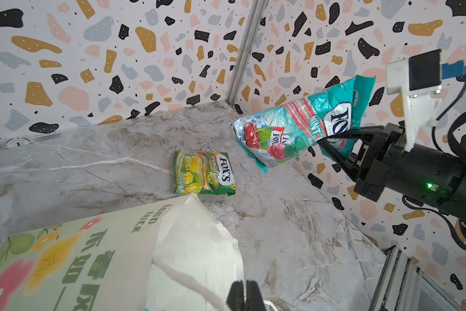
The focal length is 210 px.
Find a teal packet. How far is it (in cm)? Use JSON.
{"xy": [275, 133], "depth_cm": 29.6}
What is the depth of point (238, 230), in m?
0.483
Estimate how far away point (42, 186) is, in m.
0.396
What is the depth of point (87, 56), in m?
0.448
